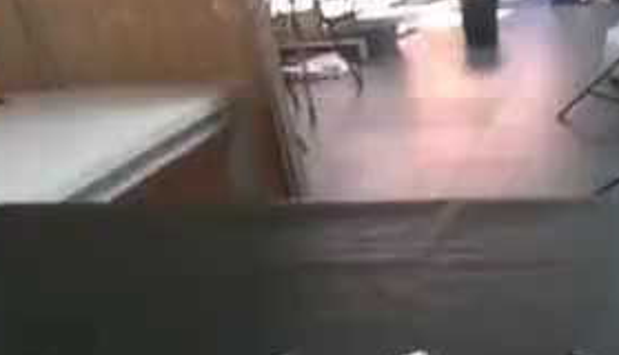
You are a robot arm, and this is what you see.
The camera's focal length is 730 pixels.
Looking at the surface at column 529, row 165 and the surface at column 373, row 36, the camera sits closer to the surface at column 529, row 165.
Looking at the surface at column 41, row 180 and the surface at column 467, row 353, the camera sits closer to the surface at column 467, row 353.
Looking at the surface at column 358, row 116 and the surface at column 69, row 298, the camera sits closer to the surface at column 69, row 298.
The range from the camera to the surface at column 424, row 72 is 4.76 metres.
